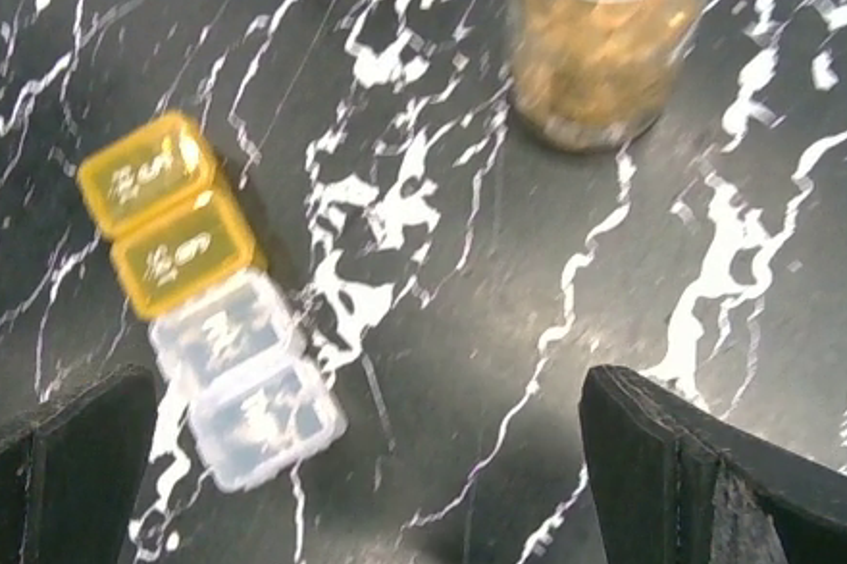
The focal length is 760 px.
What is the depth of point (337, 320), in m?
0.244
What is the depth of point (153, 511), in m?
0.243
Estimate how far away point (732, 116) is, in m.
0.236
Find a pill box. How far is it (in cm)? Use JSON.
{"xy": [164, 162], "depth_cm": 23.7}
